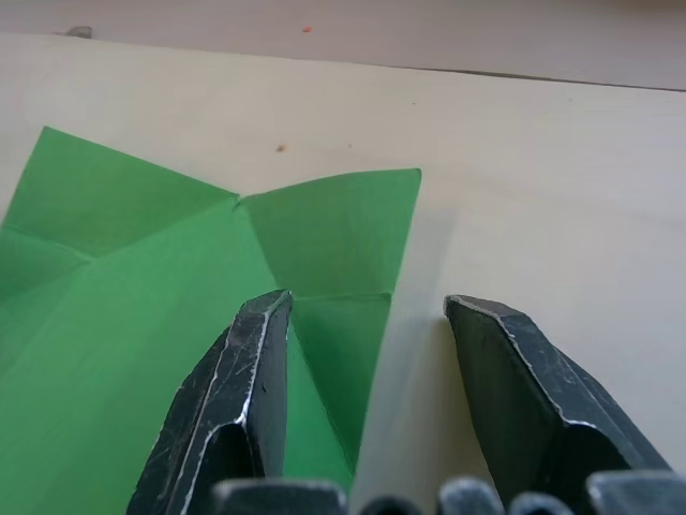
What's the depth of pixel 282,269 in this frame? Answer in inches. I'd estimate 4.7 in.
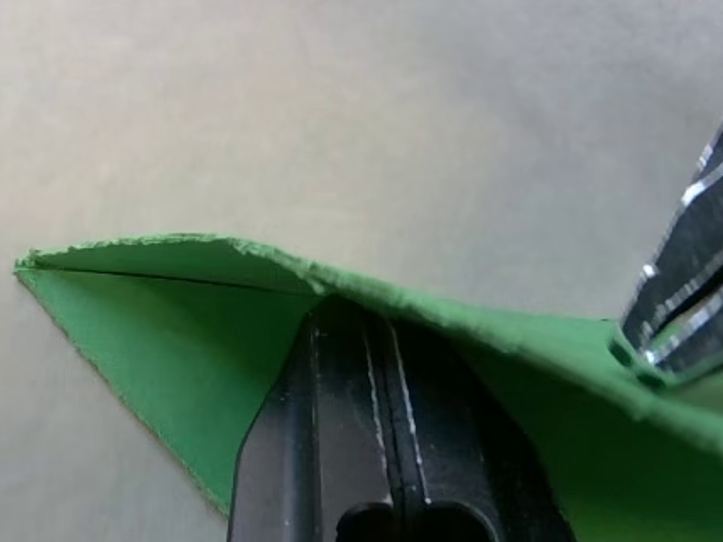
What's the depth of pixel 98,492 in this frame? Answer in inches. I'd estimate 3.3 in.
